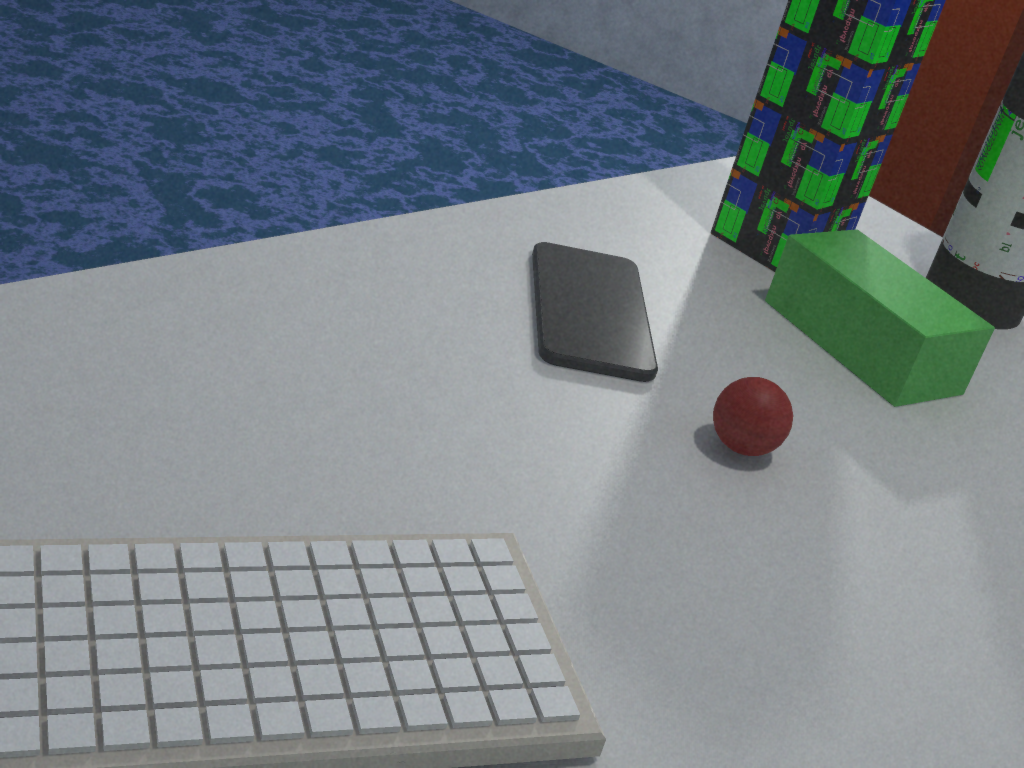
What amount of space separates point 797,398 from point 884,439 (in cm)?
5.8

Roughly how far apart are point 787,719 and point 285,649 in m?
0.225

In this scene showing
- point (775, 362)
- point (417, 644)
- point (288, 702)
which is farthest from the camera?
point (775, 362)

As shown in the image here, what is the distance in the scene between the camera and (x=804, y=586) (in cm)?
71.1

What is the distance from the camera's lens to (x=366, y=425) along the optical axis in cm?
74.3

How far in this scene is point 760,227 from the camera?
1023mm

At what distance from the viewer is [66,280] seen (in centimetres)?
79.6

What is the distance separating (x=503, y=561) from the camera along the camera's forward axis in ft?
2.121

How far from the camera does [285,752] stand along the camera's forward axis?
527 mm

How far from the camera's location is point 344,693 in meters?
0.559

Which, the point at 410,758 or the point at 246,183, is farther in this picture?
the point at 246,183

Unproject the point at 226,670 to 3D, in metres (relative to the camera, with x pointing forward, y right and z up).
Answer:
(0.551, -0.111, -0.112)

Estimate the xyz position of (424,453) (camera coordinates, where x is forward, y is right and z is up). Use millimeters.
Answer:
(734, -46, -36)

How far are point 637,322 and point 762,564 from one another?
0.222 meters

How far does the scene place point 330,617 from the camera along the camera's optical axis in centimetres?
59.0

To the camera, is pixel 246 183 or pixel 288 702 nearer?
pixel 288 702

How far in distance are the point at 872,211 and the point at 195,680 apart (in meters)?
0.796
